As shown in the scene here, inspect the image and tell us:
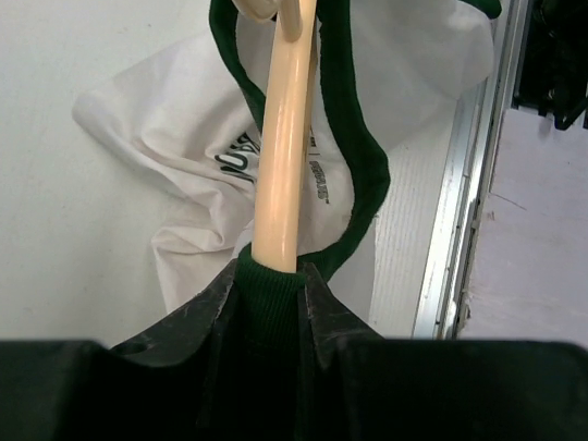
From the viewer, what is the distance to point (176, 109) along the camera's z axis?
40.7 cm

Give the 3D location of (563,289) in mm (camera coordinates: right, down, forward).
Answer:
(267, 68, 422)

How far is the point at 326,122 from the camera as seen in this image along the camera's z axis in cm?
19.3

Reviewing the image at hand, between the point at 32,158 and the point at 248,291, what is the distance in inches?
14.59

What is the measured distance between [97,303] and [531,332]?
41.4cm

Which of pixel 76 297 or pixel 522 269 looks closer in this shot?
pixel 76 297

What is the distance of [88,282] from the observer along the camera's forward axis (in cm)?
38.7

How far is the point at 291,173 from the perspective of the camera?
0.402 ft

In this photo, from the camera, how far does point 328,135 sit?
196 millimetres

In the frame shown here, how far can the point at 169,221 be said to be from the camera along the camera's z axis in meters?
0.398

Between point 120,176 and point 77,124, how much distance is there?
6.4cm

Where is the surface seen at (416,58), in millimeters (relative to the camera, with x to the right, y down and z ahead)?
(97, -128, 339)

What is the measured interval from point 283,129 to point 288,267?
0.040 m

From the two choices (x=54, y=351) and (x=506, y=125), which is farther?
(x=506, y=125)

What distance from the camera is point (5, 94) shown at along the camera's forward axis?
0.396m

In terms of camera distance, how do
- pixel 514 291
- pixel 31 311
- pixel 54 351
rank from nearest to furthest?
pixel 54 351 → pixel 31 311 → pixel 514 291

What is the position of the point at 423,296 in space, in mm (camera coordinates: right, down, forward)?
(124, 74, 413)

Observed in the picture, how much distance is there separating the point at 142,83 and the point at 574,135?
437 mm

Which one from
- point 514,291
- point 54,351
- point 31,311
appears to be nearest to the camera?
point 54,351

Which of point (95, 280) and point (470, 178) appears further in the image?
point (470, 178)

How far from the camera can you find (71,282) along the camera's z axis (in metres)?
0.386

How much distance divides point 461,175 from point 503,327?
153 millimetres

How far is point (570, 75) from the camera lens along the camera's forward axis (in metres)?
0.435
